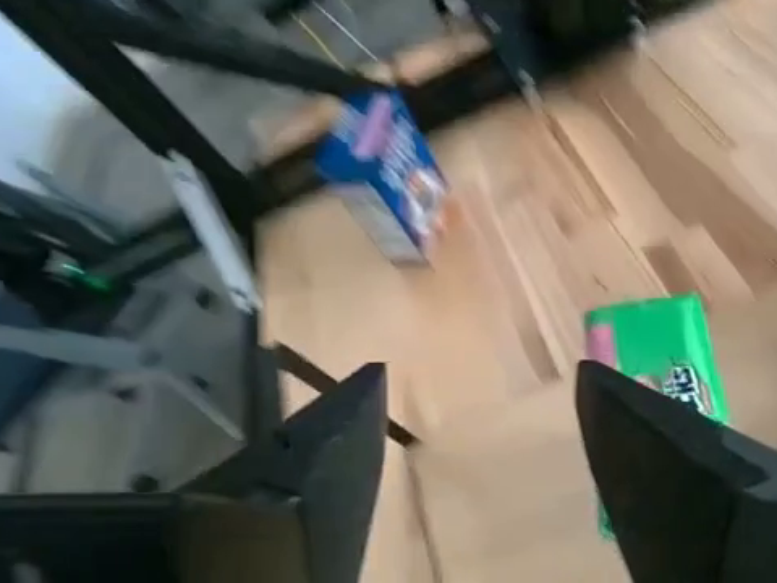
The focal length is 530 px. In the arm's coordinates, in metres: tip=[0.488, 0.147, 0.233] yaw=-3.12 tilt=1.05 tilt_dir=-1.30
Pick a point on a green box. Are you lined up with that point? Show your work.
Green box: at (654, 360)
Going straight down, the gripper lands at: (634, 563)
Gap right in the image ≈ 0.034 m
Gap up in the image ≈ 0.030 m
Image right, in the arm's axes = (cos(yaw), sin(yaw)) = (cos(-3.12), sin(-3.12)) = (-1.000, -0.022)
Image up, in the arm's axes = (-sin(yaw), cos(yaw)) = (0.022, -1.000)
Move = gap right * image right + gap up * image up = 0.034 * (-1.000, -0.022) + 0.030 * (0.022, -1.000) = (-0.033, -0.031) m
New position = tip + move = (0.488, 0.147) + (-0.033, -0.031) = (0.455, 0.116) m
Distance to move = sqrt((-0.033)^2 + (-0.031)^2) = 0.045 m
Lined up (within 0.02 m)? 0.045 >= 0.02, so no
